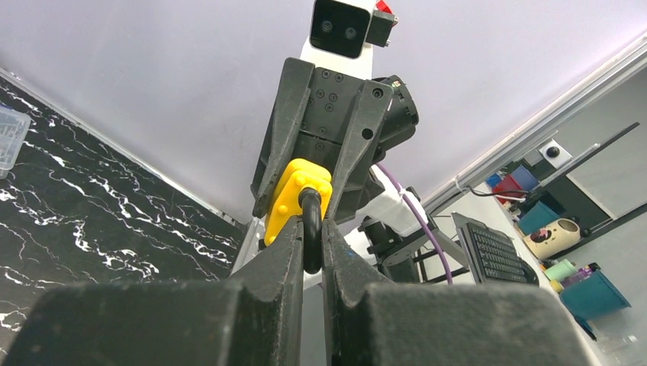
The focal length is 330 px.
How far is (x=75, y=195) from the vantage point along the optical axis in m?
0.620

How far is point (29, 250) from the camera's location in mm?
513

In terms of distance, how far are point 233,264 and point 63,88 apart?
558mm

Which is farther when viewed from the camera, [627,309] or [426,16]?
[627,309]

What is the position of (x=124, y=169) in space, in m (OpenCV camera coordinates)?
(-0.432, -0.037, 0.734)

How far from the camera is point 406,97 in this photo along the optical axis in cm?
31.5

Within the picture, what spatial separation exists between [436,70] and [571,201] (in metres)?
2.730

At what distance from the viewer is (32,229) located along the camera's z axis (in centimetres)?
53.5

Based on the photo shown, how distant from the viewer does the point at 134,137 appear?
793 millimetres

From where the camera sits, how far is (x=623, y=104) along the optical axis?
2164 millimetres

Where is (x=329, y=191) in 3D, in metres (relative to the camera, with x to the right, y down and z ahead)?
(0.006, 0.003, 0.169)

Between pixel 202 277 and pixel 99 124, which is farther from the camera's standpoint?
pixel 99 124

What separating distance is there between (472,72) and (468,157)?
0.644 ft

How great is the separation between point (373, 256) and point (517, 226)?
2704 mm

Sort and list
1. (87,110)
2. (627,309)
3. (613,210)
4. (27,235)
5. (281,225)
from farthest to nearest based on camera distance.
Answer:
(613,210), (627,309), (87,110), (27,235), (281,225)

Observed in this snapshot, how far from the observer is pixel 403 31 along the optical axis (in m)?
0.623

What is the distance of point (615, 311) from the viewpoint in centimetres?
199.8
